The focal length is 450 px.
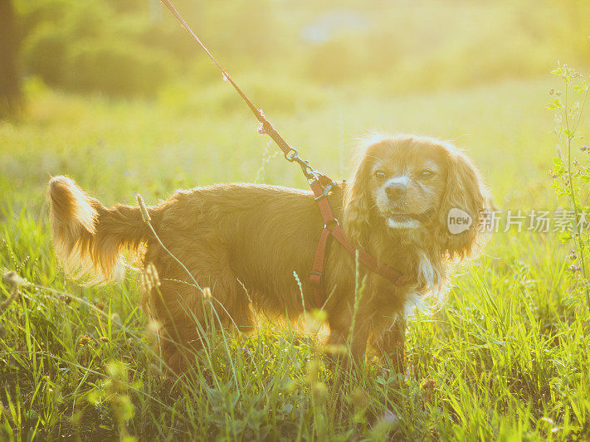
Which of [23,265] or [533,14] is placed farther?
[533,14]

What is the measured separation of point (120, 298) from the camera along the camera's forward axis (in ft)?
9.71

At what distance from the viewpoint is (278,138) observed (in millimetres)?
2614

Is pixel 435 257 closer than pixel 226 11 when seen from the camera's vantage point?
Yes

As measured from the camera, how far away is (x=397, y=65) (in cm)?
3037

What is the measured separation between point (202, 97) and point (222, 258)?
1734cm

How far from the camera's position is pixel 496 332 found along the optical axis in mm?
2475

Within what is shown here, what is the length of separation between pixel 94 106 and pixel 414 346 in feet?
59.2

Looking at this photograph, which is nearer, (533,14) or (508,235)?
(508,235)

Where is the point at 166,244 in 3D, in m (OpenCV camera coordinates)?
(-0.68, 0.12, 2.39)

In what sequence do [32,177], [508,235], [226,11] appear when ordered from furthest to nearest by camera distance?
[226,11] → [32,177] → [508,235]

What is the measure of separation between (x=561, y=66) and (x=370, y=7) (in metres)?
38.1

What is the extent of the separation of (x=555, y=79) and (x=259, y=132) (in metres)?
16.7

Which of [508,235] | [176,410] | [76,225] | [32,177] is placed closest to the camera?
[176,410]

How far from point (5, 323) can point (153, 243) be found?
109 cm

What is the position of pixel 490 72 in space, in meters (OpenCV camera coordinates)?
(10.86, -8.24, 24.83)

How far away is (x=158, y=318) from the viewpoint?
2.42 m

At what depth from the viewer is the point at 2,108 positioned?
12.7 meters

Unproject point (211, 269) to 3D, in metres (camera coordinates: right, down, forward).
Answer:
(-0.44, 0.26, 2.37)

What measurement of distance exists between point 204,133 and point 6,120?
6.02 metres

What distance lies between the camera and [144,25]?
27940mm

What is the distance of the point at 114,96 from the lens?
2448 cm

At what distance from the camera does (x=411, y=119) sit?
10.9 metres
